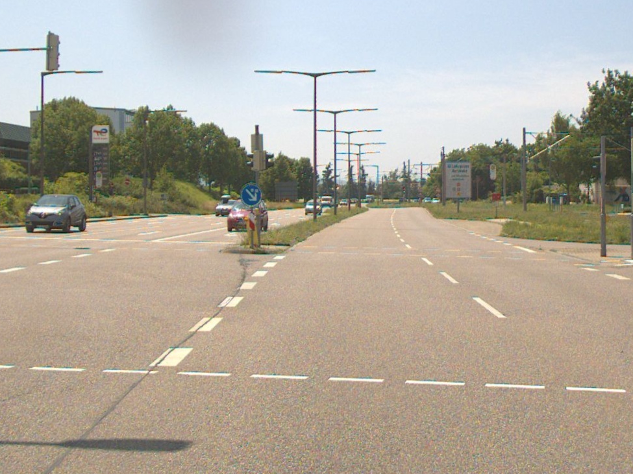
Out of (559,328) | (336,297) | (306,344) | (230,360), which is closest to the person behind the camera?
(230,360)

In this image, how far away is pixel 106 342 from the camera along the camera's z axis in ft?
37.8

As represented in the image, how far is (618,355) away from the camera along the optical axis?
10526 mm

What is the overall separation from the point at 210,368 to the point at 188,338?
7.49 feet

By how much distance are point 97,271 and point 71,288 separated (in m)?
4.20

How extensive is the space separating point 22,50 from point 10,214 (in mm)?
29763

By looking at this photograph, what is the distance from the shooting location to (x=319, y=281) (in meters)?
20.1

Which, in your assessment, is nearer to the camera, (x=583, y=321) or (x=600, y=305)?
(x=583, y=321)

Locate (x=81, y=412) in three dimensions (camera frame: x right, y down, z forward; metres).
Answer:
(-1.69, 1.20, 7.71)

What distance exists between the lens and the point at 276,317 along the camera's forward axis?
13.9 m

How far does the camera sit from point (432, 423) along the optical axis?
732 centimetres

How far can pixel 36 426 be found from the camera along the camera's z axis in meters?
7.27

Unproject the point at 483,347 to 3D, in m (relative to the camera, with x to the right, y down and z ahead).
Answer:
(1.77, 1.12, 11.05)

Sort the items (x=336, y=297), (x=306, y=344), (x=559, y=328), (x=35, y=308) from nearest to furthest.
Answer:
(x=306, y=344)
(x=559, y=328)
(x=35, y=308)
(x=336, y=297)

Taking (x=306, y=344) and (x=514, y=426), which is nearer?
(x=514, y=426)

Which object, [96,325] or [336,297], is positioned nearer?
[96,325]

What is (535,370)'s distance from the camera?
962cm

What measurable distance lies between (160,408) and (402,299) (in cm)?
889

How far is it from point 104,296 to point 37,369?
715 centimetres

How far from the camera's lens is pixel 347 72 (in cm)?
6364

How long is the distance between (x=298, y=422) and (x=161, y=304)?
28.1ft

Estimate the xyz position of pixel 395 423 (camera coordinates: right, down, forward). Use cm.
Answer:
(56, 125, 741)

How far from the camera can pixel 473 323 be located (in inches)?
516
